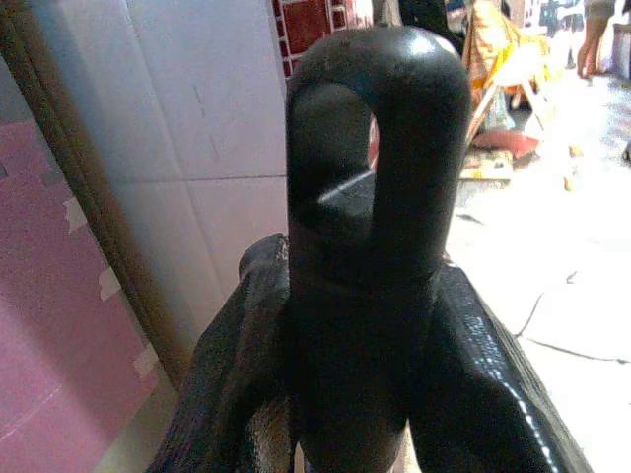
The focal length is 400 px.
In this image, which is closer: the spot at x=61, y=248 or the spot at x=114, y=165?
The spot at x=61, y=248

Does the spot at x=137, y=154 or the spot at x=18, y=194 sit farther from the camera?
The spot at x=137, y=154

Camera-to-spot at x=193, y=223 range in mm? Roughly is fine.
608 mm

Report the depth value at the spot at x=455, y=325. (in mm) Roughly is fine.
62 mm

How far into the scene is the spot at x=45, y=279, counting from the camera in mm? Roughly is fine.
465 mm

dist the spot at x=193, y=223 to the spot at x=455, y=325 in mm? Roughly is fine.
584 mm

